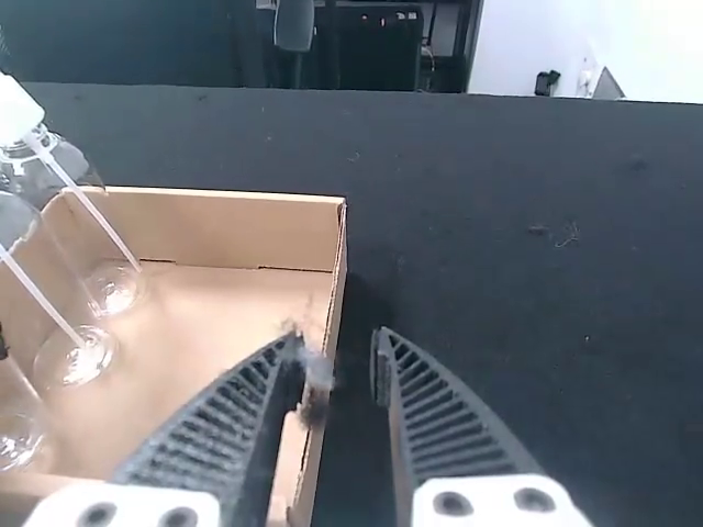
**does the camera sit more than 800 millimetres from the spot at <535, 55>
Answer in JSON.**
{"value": true}

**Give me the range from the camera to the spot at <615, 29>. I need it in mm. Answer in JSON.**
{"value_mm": 1065}

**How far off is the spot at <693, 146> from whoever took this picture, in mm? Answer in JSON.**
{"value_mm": 330}

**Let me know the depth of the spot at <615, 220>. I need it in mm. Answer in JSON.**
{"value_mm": 289}

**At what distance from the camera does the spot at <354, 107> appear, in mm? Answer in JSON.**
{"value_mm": 389}

